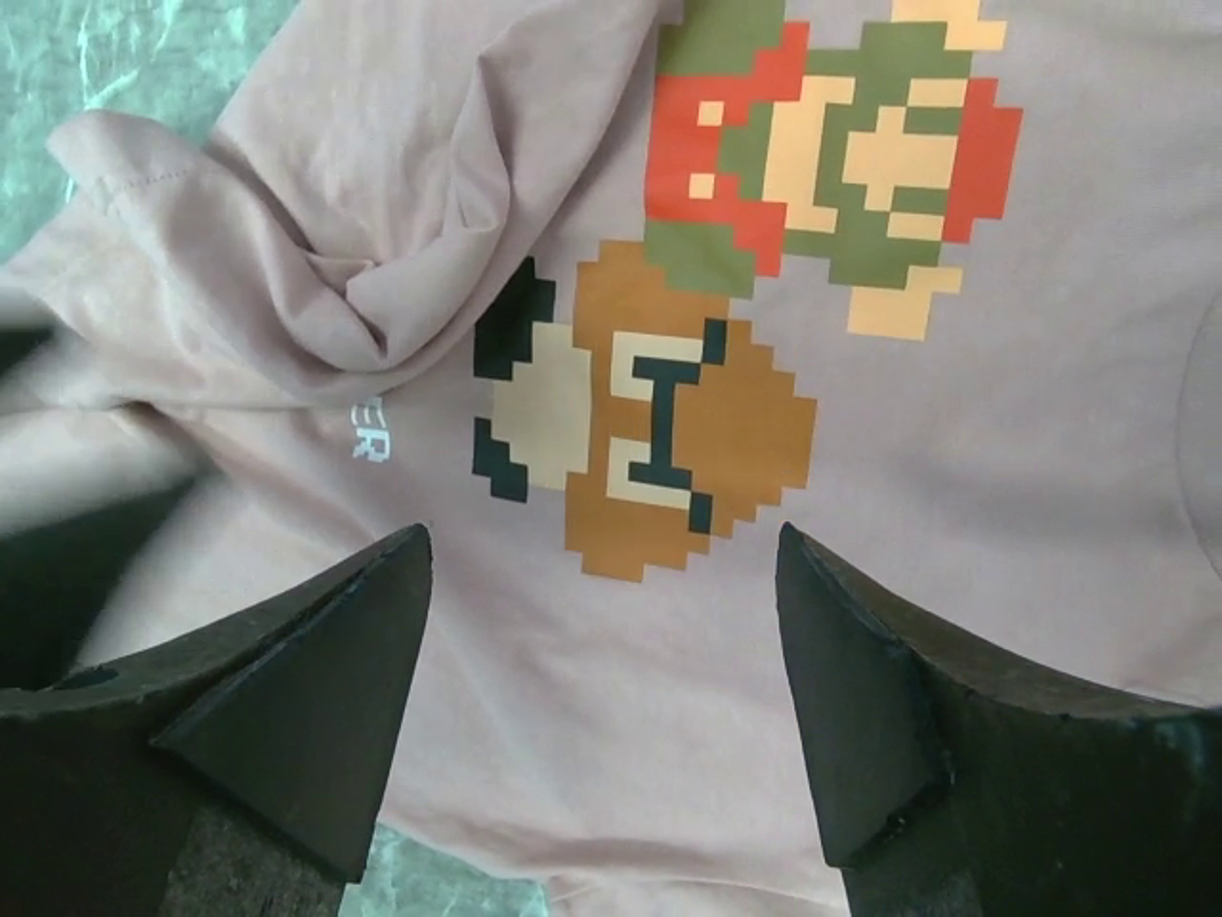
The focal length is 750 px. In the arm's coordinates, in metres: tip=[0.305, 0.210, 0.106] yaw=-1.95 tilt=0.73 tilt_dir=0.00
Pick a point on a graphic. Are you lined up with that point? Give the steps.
Graphic: pixel (863, 157)
Where the gripper would land, going straight down: (705, 456)
Offset right in the image ≈ 0.042 m
Offset up in the image ≈ 0.086 m
Image right, in the arm's axes = (cos(yaw), sin(yaw)) = (cos(-1.95), sin(-1.95)) = (-0.370, -0.929)
Image up, in the arm's axes = (-sin(yaw), cos(yaw)) = (0.929, -0.370)
Move = offset right × image right + offset up × image up = 0.042 × (-0.370, -0.929) + 0.086 × (0.929, -0.370) = (0.064, -0.071) m
Target = tip + move = (0.305, 0.210) + (0.064, -0.071) = (0.369, 0.139) m
Length of the move = √(0.064² + (-0.071)²) = 0.096 m
Lined up (within 0.02 m)? 0.096 ≥ 0.02, so no
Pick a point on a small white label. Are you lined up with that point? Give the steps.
Small white label: pixel (371, 428)
Where the gripper would land, going straight down: (705, 456)
Offset right in the image ≈ -0.123 m
Offset up in the image ≈ 0.003 m
Image right, in the arm's axes = (cos(yaw), sin(yaw)) = (cos(-1.95), sin(-1.95)) = (-0.370, -0.929)
Image up, in the arm's axes = (-sin(yaw), cos(yaw)) = (0.929, -0.370)
Move = offset right × image right + offset up × image up = -0.123 × (-0.370, -0.929) + 0.003 × (0.929, -0.370) = (0.048, 0.113) m
Target = tip + move = (0.305, 0.210) + (0.048, 0.113) = (0.353, 0.323) m
Length of the move = √(0.048² + 0.113²) = 0.123 m
Lined up (within 0.02 m)? 0.123 ≥ 0.02, so no
